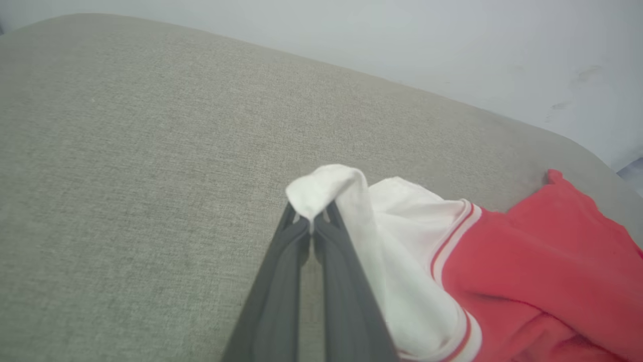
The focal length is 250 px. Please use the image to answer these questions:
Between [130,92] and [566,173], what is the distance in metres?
0.585

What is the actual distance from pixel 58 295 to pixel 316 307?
0.459 feet

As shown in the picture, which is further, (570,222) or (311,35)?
(311,35)

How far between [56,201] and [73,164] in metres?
0.031

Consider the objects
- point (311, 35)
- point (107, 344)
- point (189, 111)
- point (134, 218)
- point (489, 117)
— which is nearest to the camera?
point (107, 344)

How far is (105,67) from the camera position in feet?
0.800

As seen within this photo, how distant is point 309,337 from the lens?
0.139 m

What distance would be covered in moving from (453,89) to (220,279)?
2.308 ft

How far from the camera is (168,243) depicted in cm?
14.9

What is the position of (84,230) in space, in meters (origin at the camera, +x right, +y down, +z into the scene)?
(-0.140, 0.034, 0.141)

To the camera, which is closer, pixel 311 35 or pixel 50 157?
pixel 50 157

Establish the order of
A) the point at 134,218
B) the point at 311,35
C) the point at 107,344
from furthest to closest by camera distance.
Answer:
1. the point at 311,35
2. the point at 134,218
3. the point at 107,344

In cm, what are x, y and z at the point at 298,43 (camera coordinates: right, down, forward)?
(-4.8, -29.7, 55.6)

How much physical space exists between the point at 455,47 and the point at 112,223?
27.35 inches

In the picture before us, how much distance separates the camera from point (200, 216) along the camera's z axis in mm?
164

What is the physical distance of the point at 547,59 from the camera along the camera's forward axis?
0.581 m

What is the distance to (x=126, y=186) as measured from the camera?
0.536ft

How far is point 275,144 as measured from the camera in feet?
0.735

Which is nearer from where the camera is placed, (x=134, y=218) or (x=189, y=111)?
(x=134, y=218)

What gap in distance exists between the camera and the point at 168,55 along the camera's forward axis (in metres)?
0.291

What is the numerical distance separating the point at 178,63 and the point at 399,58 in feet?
1.606

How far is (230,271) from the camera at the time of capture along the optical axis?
5.88 inches

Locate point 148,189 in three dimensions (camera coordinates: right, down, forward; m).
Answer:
(-0.117, 0.011, 0.166)
